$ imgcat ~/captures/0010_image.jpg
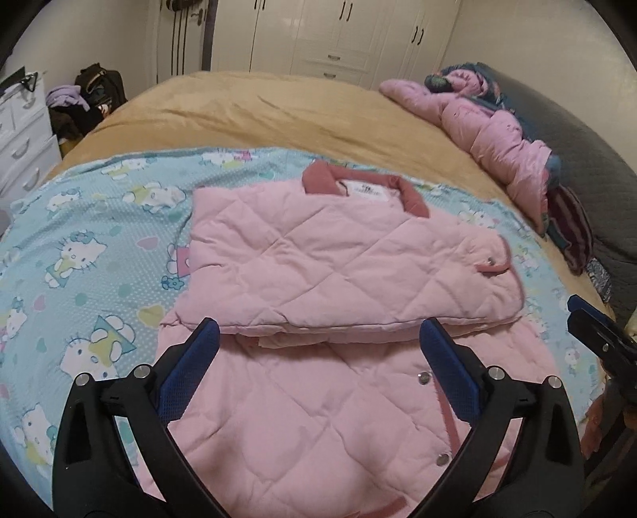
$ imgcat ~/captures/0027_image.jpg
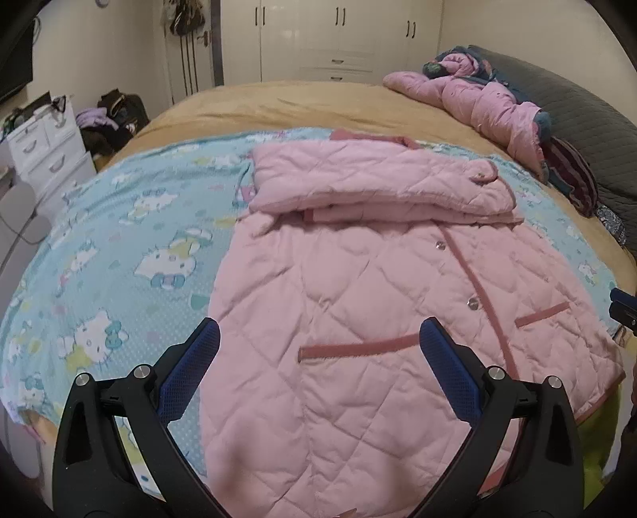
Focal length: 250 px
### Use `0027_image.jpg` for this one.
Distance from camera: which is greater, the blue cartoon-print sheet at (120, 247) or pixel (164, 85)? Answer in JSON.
{"result": "pixel (164, 85)"}

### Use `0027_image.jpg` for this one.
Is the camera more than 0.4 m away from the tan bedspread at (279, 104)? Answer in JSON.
{"result": true}

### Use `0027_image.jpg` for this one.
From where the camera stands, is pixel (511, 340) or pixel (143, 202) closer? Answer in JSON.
{"result": "pixel (511, 340)"}

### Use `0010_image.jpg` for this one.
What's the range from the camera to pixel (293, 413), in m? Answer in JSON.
{"result_m": 0.174}

